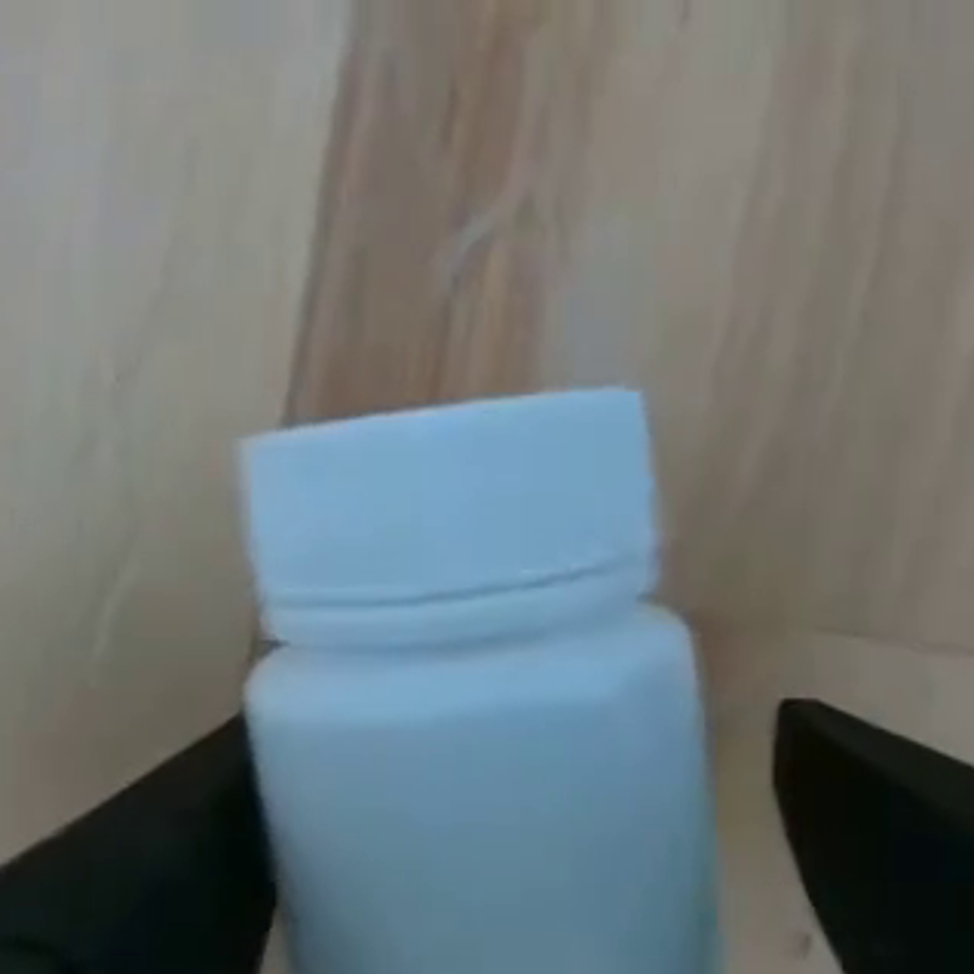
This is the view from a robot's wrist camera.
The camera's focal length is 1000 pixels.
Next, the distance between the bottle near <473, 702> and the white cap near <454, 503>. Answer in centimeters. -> It's about 1.5 centimeters.
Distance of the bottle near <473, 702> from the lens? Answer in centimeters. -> Its depth is about 7.5 centimeters.
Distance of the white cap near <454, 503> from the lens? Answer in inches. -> About 3.0 inches from the camera.
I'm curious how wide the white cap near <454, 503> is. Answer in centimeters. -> I'd estimate 1.5 centimeters.
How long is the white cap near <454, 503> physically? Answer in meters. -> around 0.034 meters
